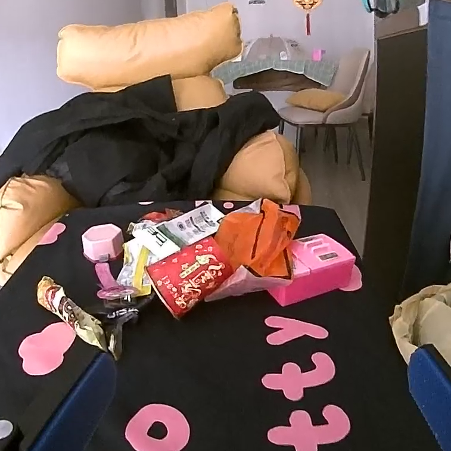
Input: For someone standing behind the camera and facing the same way, is the red paper cup to their left or right of the orange plastic wrapper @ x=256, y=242?
Output: left
Input: Would shoving the pink box @ x=322, y=263 leftward bring it closer to the middle of the picture?
Output: yes
Input: Would sliding the orange plastic wrapper leftward in the image start closing the horizontal gap to the red paper cup?
Output: yes
